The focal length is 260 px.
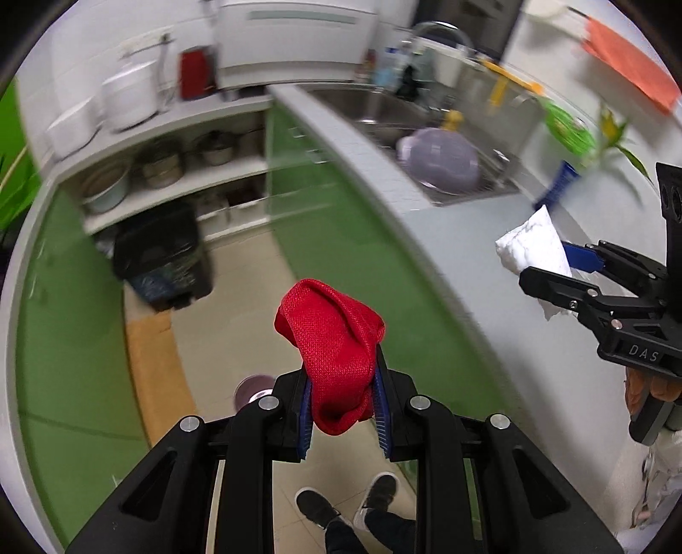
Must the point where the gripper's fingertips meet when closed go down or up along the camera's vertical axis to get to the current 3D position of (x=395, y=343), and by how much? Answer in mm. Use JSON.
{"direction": "down", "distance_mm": 88}

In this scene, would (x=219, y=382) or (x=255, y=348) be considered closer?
(x=219, y=382)

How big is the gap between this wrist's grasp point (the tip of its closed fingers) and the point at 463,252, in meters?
0.343

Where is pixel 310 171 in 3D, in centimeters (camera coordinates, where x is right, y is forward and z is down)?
(-9.4, 67.0, -32.6)

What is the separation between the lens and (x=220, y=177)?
3.276ft

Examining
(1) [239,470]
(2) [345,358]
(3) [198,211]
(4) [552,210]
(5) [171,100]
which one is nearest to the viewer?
(1) [239,470]

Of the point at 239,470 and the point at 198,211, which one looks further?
the point at 198,211

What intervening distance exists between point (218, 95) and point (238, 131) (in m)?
0.301

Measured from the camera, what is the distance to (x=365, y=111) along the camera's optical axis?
91.8 cm

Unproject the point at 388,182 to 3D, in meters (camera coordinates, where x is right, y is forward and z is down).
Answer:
(0.084, 0.460, -0.202)

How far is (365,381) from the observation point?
0.095 meters

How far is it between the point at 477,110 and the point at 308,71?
626mm

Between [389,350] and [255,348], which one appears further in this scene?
[255,348]

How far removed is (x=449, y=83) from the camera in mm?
580

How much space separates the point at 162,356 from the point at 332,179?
103.9cm

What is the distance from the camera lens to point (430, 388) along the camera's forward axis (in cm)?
50.3

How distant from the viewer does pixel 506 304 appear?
0.357 m

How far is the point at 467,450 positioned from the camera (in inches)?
2.40

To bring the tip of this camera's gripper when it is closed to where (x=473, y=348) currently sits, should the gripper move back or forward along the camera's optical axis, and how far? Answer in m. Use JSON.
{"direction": "forward", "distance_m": 0.218}

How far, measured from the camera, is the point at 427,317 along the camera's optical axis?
1.435 feet

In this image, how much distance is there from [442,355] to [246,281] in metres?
1.044

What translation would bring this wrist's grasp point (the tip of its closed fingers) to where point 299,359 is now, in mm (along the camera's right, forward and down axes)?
(-192, 949, 265)

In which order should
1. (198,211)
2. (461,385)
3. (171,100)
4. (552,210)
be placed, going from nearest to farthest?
1. (461,385)
2. (552,210)
3. (171,100)
4. (198,211)

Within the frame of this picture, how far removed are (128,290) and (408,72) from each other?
5.448 feet

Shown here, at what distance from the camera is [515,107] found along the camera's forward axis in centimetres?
51.7

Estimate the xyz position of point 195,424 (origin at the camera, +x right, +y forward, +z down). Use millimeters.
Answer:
(-44, 61, 40)

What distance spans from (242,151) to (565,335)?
142.4 cm
